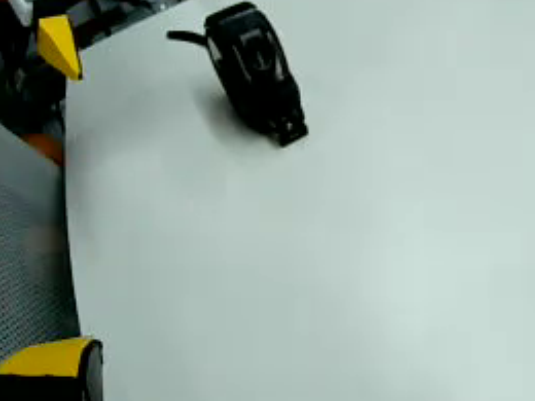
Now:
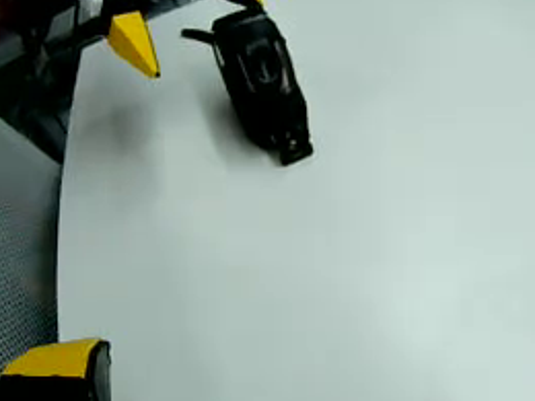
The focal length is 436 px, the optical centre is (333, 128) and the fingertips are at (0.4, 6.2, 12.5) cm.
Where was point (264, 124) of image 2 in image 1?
[260, 111]
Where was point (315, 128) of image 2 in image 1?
[307, 112]
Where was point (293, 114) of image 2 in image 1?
[287, 99]
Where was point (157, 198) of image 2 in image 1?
[157, 193]
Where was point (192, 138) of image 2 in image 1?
[190, 130]
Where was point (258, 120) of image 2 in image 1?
[253, 108]
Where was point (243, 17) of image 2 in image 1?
[233, 12]
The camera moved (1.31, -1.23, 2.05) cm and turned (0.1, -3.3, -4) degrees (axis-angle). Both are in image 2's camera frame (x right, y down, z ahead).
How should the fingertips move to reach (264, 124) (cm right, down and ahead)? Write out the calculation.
In image 1: (260, 111)
Lens distortion: small
Without the rotation = (260, 111) rotated by (-0.1, 3.3, 4) degrees = (287, 108)
Shift in x = 287 - 264 = 23 px
Pixels from centre = 287 - 333 = -46 px
Depth = (focal length * move right - pixels from centre * move ahead) / shift = (436 * 1.31 - (-46) * 2.05) / 23 = (571.16 - (-94.3)) / 23 = 665.46 / 23 = 28.9 cm
Right of the camera = (x - centre x) * depth / focal length = (264 - 333) * 28.9 / 436 = -4.6 cm
Down from the camera = (y - centre y) * depth / focal length = (124 - 128) * 28.9 / 436 = -0.3 cm
From the fingertips = (right, down, depth) - fingertips = (-4.6, -0.3, 28.9) - (0.4, 6.2, 12.5) = (-5.0, -6.5, 16.4) cm
Between the fingers? no
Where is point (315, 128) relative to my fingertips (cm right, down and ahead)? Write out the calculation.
In image 1: (307, 112)
Lens distortion: small
Without the rotation = (307, 112) rotated by (-0.1, 3.3, 4) degrees = (333, 112)
Shift in x = 333 - 315 = 18 px
Pixels from centre = 333 - 333 = 0 px
Depth = (focal length * move right - pixels from centre * move ahead) / shift = (436 * 1.31 - 0 * 2.05) / 18 = (571.16 - 0) / 18 = 571.16 / 18 = 31.7 cm
Right of the camera = (x - centre x) * depth / focal length = (315 - 333) * 31.7 / 436 = -1.3 cm
Down from the camera = (y - centre y) * depth / focal length = (128 - 128) * 31.7 / 436 = 0.0 cm
From the fingertips = (right, down, depth) - fingertips = (-1.3, 0.0, 31.7) - (0.4, 6.2, 12.5) = (-1.7, -6.2, 19.2) cm
Between the fingers? no
